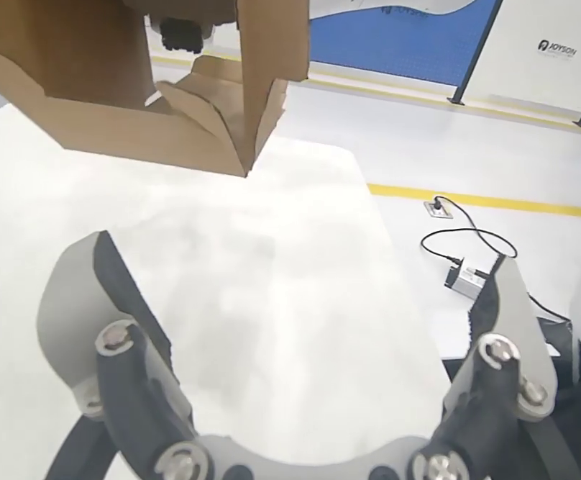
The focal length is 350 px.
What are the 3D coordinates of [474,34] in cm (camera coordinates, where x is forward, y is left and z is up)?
(276.1, -156.2, 175.7)

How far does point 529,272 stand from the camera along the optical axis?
55.28 inches

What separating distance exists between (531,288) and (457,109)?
2.198 meters

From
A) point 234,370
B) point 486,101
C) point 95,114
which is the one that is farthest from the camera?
point 486,101

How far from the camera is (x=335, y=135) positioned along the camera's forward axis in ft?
7.155

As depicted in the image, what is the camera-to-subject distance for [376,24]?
2727mm

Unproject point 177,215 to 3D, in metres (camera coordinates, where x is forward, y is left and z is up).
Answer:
(0.430, 0.138, 0.030)

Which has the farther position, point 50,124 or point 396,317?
point 396,317

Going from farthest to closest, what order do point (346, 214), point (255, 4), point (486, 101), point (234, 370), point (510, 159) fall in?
point (486, 101), point (510, 159), point (346, 214), point (234, 370), point (255, 4)

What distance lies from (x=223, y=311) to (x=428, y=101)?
3.284 m

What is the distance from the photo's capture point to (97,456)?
74mm

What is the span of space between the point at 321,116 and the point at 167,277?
88.72 inches

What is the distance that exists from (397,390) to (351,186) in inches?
13.46

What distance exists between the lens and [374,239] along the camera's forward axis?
466mm

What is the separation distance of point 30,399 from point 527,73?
3.949 metres

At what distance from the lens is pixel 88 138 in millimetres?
144

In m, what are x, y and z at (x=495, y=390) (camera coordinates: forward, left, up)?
(0.067, -0.042, -0.031)

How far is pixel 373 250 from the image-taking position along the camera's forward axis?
17.58 inches

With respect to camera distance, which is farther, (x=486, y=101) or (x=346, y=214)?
(x=486, y=101)

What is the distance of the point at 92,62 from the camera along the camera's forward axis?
153 millimetres

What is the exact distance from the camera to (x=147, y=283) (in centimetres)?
34.4

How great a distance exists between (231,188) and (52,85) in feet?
1.188
